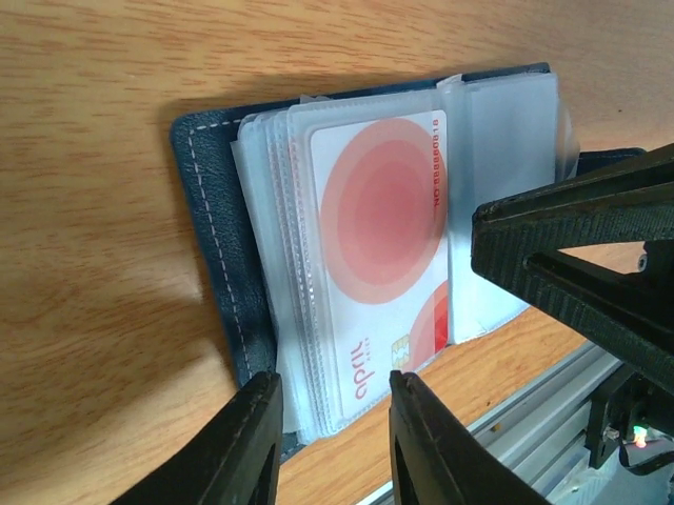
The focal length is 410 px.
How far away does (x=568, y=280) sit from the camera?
0.378ft

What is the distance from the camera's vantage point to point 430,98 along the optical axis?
0.396 ft

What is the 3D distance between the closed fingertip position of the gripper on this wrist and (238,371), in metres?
0.03

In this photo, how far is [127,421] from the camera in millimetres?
98

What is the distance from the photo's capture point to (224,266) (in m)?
0.10

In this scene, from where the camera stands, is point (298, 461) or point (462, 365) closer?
point (298, 461)

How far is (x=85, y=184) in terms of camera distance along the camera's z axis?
83 mm

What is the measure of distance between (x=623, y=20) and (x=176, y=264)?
10.09 inches

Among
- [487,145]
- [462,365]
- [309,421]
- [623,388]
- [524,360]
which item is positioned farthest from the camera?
[623,388]

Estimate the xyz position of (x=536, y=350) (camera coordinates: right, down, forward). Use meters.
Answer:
(0.116, 0.058, 0.234)

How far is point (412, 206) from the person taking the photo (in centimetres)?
12.4

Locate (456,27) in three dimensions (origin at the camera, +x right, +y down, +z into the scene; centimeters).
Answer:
(4.2, -7.6, 14.0)

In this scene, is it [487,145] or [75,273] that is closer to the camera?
[75,273]

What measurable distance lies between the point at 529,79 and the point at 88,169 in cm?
14.4

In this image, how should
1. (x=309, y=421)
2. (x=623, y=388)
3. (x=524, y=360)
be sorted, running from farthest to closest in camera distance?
(x=623, y=388)
(x=524, y=360)
(x=309, y=421)

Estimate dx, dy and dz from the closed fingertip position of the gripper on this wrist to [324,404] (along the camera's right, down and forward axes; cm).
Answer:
(-0.3, 1.1, 2.2)

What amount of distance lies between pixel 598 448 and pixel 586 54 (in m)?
0.29

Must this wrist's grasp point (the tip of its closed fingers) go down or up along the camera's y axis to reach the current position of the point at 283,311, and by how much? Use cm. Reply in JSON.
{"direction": "up", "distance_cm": 1.8}

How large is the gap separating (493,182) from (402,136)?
0.165 ft

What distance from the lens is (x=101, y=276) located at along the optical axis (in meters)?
0.09

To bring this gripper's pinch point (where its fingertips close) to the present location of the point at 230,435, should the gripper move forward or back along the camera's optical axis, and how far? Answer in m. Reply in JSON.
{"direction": "back", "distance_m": 0.030}

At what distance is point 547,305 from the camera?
0.12m

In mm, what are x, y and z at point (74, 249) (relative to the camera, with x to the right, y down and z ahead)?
(-53, 0, 84)

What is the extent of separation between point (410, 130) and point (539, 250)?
49mm

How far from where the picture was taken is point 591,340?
0.11m

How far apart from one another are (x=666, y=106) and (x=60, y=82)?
35.5 centimetres

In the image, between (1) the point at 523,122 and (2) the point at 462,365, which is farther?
(2) the point at 462,365
